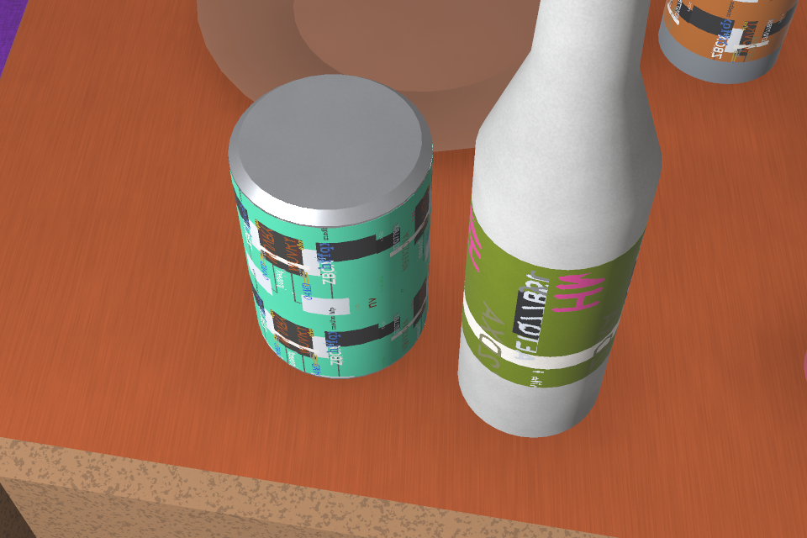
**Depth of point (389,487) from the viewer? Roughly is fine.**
44 cm

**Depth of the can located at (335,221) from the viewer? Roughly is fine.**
38 cm

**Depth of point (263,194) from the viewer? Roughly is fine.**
39 cm

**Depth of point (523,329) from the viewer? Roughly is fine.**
39 cm

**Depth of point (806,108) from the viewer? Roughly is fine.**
56 cm

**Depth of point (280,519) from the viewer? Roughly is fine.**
31 cm

